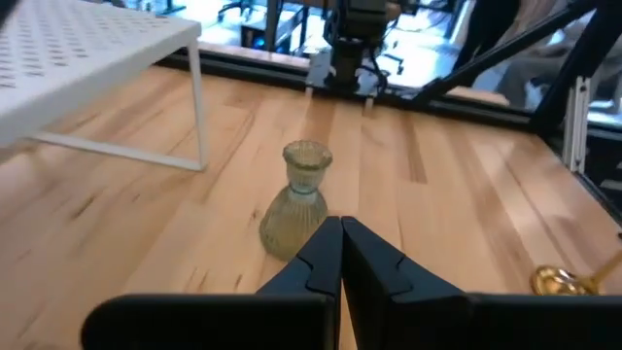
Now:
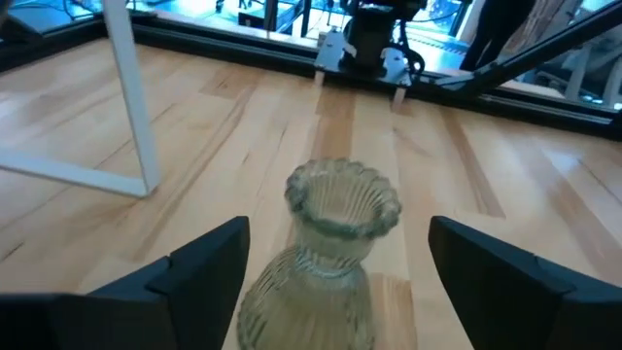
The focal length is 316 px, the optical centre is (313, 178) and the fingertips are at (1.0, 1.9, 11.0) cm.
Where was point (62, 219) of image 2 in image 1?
[155, 183]
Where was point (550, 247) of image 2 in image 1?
[453, 204]
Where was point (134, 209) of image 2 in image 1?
[195, 178]
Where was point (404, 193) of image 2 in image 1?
[361, 170]
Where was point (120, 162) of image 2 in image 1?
[182, 150]
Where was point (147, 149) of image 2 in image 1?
[204, 142]
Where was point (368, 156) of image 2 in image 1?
[340, 146]
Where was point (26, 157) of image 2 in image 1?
[124, 149]
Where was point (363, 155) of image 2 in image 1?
[336, 146]
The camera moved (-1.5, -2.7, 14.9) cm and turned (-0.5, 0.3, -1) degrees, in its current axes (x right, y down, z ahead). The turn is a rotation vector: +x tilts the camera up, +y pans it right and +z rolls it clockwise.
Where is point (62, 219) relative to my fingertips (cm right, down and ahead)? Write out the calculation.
In image 1: (155, 183)
Lens distortion: small
With the camera's turn undone = (155, 183) rotated by (0.5, -0.3, 1) degrees = (153, 177)
Shift in x = 153 - 62 = 91 px
Pixels from centre = 153 - 313 = -160 px
Depth = (focal length * move right - pixels from centre * move ahead) / shift = (316 * (-1.5) - (-160) * 14.9) / 91 = (-474 - (-2384)) / 91 = 1910 / 91 = 21.0 cm
Right of the camera: about -16.9 cm
Down from the camera: about 2.8 cm
From the fingertips = (right, down, depth) - fingertips = (-16.9, 2.8, 21.0) - (1.0, 1.9, 11.0) = (-17.9, 0.9, 10.0) cm
Would closing now pinch that exact spot? no
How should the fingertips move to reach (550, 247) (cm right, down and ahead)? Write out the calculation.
In image 1: (453, 204)
Lens distortion: small
With the camera's turn undone = (453, 204) rotated by (0.5, -0.3, 1) degrees = (450, 204)
Shift in x = 450 - 550 = -100 px
Pixels from centre = 450 - 313 = 137 px
Depth = (focal length * move right - pixels from centre * move ahead) / shift = (316 * (-1.5) - 137 * 14.9) / (-100) = (-474 - 2041.3) / (-100) = -2515.3 / (-100) = 25.2 cm
Right of the camera: about 19.3 cm
Down from the camera: about 5.6 cm
From the fingertips = (right, down, depth) - fingertips = (19.3, 5.6, 25.2) - (1.0, 1.9, 11.0) = (18.3, 3.7, 14.2) cm
Would closing now pinch that exact spot? no
